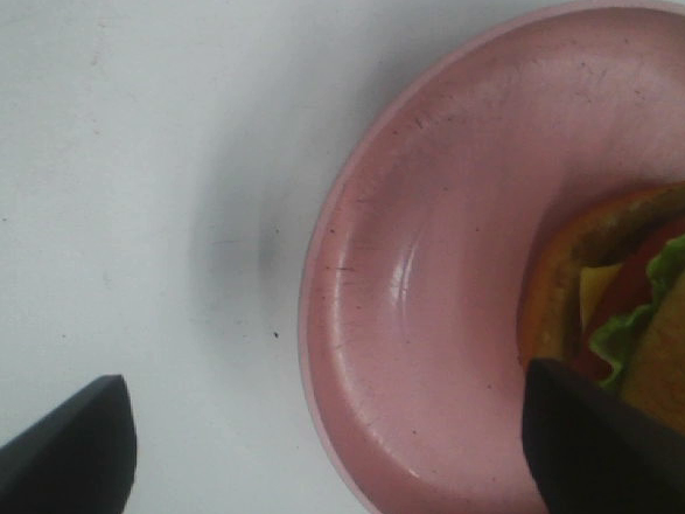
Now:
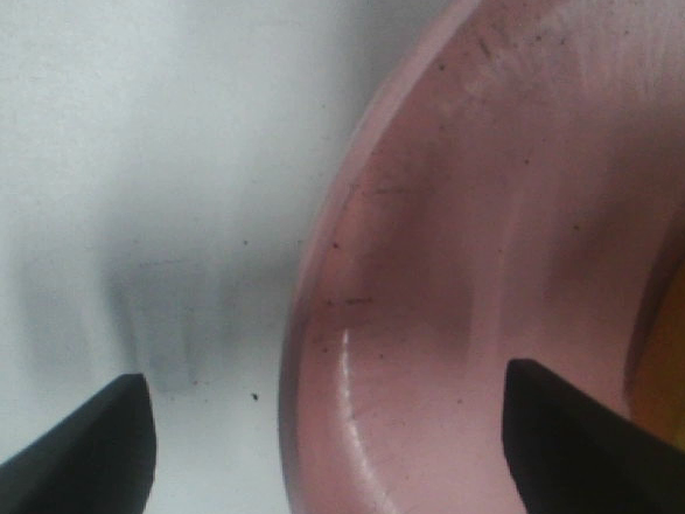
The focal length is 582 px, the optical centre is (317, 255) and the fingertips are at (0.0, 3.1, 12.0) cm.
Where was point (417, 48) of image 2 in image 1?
[379, 121]
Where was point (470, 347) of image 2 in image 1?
[414, 305]
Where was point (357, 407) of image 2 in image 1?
[342, 340]
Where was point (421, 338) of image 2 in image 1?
[384, 297]
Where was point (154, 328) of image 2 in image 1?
[216, 284]
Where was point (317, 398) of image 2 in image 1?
[317, 329]
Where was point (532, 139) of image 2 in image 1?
[448, 175]
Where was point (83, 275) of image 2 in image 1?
[179, 248]
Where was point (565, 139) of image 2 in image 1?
[468, 176]
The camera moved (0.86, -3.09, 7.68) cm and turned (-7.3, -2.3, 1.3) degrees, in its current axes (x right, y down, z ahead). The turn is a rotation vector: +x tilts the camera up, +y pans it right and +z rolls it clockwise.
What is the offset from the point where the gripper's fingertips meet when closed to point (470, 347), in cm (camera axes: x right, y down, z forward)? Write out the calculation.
Same point in image 1: (414, 305)
Lens distortion: small
With the camera's turn undone = (414, 305) rotated by (7.3, 2.3, -1.3) degrees = (438, 228)
Shift in y = 228 - 347 = -119 px
Pixels from centre = 228 - 255 = -27 px
Depth = (focal length · move down - pixels from centre · move ahead) / shift = (582 · (-3.09) - (-27) · 7.68) / (-119) = (-1798.38 - (-207.36)) / (-119) = -1591.02 / (-119) = 13.4 cm
Right of the camera = (x - centre x) · depth / focal length = (470 - 317) · 13.4 / 582 = 3.5 cm
Down from the camera = (y - centre y) · depth / focal length = (347 - 255) · 13.4 / 582 = 2.1 cm
From the fingertips = (right, down, depth) - fingertips = (3.5, 2.1, 13.4) - (0.0, 3.1, 12.0) = (3.5, -1.0, 1.4) cm
Between the fingers? no
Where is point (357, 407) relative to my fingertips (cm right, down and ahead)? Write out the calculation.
Same point in image 1: (342, 340)
Lens distortion: small
With the camera's turn undone = (342, 340) rotated by (7.3, 2.3, -1.3) degrees = (366, 265)
Shift in y = 265 - 407 = -142 px
Pixels from centre = 265 - 255 = 10 px
Depth = (focal length · move down - pixels from centre · move ahead) / shift = (582 · (-3.09) - 10 · 7.68) / (-142) = (-1798.38 - 76.8) / (-142) = -1875.18 / (-142) = 13.2 cm
Right of the camera = (x - centre x) · depth / focal length = (357 - 317) · 13.2 / 582 = 0.9 cm
Down from the camera = (y - centre y) · depth / focal length = (407 - 255) · 13.2 / 582 = 3.4 cm
From the fingertips = (right, down, depth) - fingertips = (0.9, 3.4, 13.2) - (0.0, 3.1, 12.0) = (0.9, 0.3, 1.2) cm
Between the fingers? maybe
